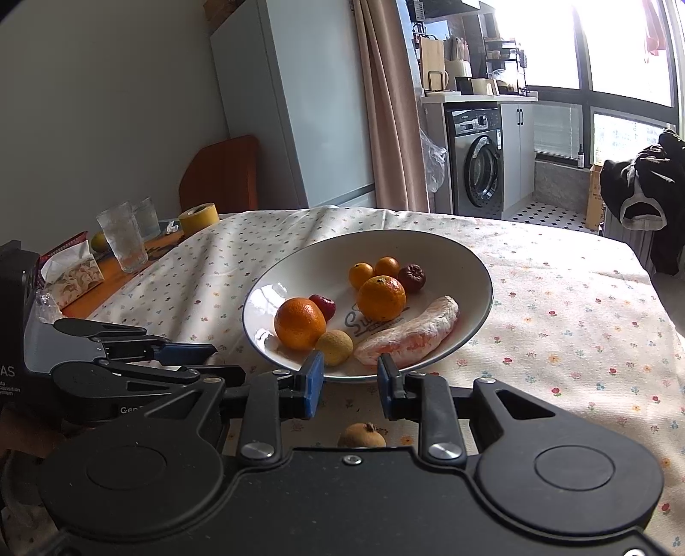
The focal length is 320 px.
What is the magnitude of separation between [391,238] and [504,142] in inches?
77.15

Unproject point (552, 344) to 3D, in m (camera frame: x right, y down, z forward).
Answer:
(0.157, 0.049, 0.210)

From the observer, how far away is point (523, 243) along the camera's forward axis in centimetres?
35.5

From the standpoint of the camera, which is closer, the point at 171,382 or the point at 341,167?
the point at 171,382

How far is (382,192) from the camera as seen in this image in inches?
49.31

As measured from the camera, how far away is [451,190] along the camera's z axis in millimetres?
1573

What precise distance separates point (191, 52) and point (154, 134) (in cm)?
41.6

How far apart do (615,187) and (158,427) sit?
1184 millimetres

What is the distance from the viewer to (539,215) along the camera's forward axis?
6.919 feet

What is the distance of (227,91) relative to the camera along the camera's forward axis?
113.6 cm

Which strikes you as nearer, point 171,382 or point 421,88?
point 171,382

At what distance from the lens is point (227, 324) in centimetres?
30.4

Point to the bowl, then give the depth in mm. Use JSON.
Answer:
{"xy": [471, 265], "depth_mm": 264}

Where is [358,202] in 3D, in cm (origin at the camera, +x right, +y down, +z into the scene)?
(2.8, -30.9, 122.3)

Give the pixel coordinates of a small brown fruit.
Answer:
(362,435)

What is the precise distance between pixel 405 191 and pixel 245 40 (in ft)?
2.924

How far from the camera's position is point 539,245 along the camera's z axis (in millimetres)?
344

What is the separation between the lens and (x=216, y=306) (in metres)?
0.340
